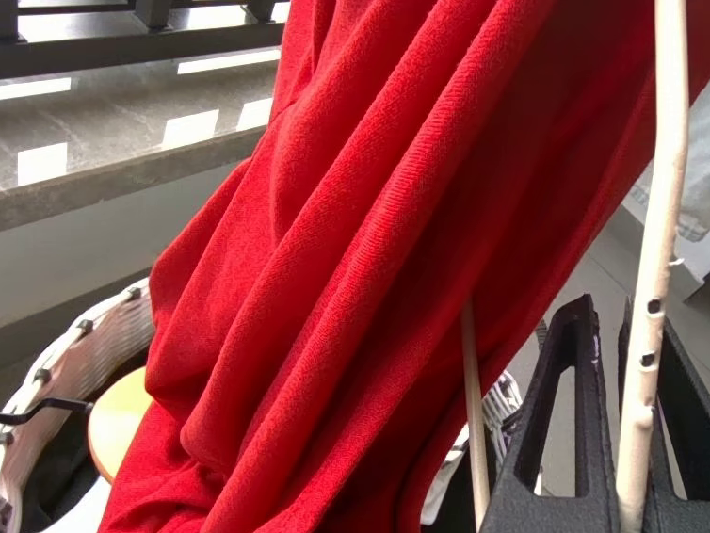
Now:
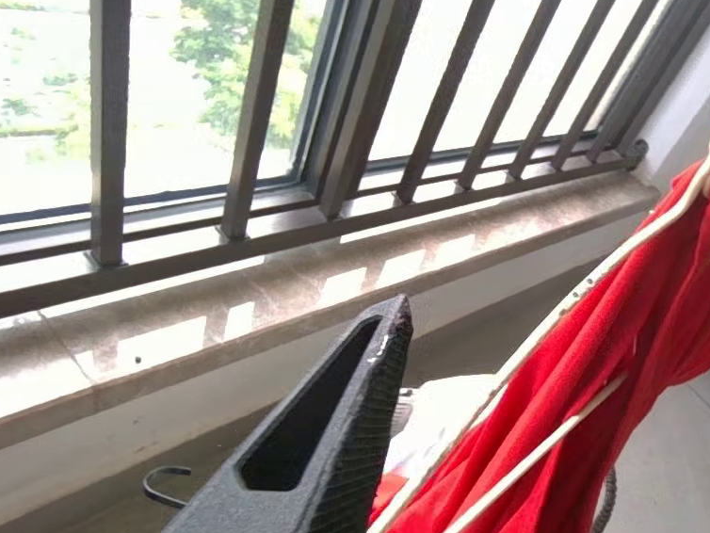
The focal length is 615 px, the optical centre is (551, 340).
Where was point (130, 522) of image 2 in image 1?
out of view
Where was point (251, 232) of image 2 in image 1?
[29, 33]
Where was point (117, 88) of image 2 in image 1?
out of view
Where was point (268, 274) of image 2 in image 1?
[68, 103]
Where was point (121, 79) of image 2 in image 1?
out of view
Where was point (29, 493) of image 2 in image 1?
out of view
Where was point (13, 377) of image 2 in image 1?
out of view
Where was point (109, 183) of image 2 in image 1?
out of view
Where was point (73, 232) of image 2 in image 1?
out of view
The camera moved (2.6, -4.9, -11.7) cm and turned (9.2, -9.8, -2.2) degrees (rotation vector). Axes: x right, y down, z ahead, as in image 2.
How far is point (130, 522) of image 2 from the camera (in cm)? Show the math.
Same point in image 1: out of view, so can't triangulate
Estimated depth ~ 76.5 cm
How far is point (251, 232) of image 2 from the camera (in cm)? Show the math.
Same point in image 1: (29, 33)
Lens distortion: small
With the camera's turn undone = (29, 33) rotated by (-9.2, 9.8, 2.2) degrees = (220, 160)
Shift in y = 160 - 232 = -72 px
Pixels from centre = 160 - 340 = -180 px
Depth = (focal length * move down - pixels from centre * move ahead) / shift = (615 * (-4.9) - (-180) * (-11.7)) / (-72) = (-3013.5 - 2106) / (-72) = -5119.5 / (-72) = 71.1 cm
